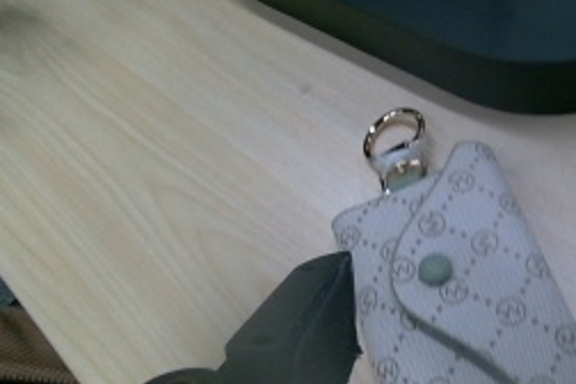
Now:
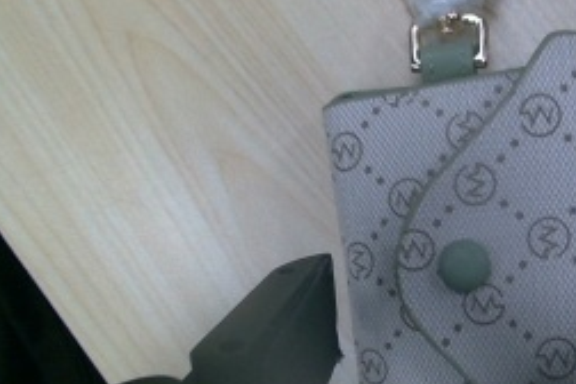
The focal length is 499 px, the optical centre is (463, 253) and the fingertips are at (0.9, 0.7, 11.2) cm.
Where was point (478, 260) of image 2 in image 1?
[443, 263]
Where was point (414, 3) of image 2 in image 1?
[380, 163]
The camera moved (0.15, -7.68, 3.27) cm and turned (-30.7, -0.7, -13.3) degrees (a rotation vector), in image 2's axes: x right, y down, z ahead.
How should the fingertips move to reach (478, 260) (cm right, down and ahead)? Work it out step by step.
In image 1: (443, 263)
Lens distortion: small
Corrected for the turn = (443, 263) rotated by (30.7, 0.7, 13.3) degrees = (479, -32)
Disparity in y = -32 − 260 = -292 px
Pixels from centre = -32 − 253 = -285 px
Depth = (focal length × move down − pixels from centre × move ahead) / disparity = (499 × (-7.68) − (-285) × 3.27) / (-292) = (-3832.32 − (-931.95)) / (-292) = -2900.37 / (-292) = 9.9 cm
Right of the camera = (x − centre x) × depth / focal length = (478 − 463) × 9.9 / 499 = 0.3 cm
Down from the camera = (y − centre y) × depth / focal length = (260 − 253) × 9.9 / 499 = 0.1 cm
Offset = (right, down, depth) − fingertips = (0.3, 0.1, 9.9) − (0.9, 0.7, 11.2) = (-0.6, -0.6, -1.3) cm
Between the fingers? yes
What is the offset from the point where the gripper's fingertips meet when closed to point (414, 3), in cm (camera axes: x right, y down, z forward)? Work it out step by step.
In image 1: (380, 163)
Lens distortion: small
Corrected for the turn = (380, 163) rotated by (30.7, 0.7, 13.3) degrees = (430, -201)
Disparity in y = -201 − 3 = -204 px
Pixels from centre = -201 − 253 = -454 px
Depth = (focal length × move down − pixels from centre × move ahead) / disparity = (499 × (-7.68) − (-454) × 3.27) / (-204) = (-3832.32 − (-1484.58)) / (-204) = -2347.74 / (-204) = 11.5 cm
Right of the camera = (x − centre x) × depth / focal length = (414 − 463) × 11.5 / 499 = -1.1 cm
Down from the camera = (y − centre y) × depth / focal length = (3 − 253) × 11.5 / 499 = -5.8 cm
Offset = (right, down, depth) − fingertips = (-1.1, -5.8, 11.5) − (0.9, 0.7, 11.2) = (-2.0, -6.5, 0.3) cm
Between the fingers? no
